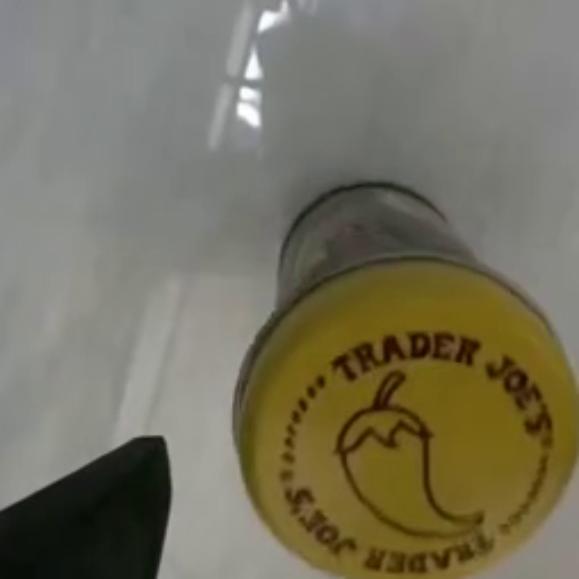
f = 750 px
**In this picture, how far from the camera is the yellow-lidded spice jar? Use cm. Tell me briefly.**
From the viewpoint of this photo, the yellow-lidded spice jar is 10 centimeters away.

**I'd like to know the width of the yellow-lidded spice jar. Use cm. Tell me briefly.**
The width of the yellow-lidded spice jar is 5 centimeters.

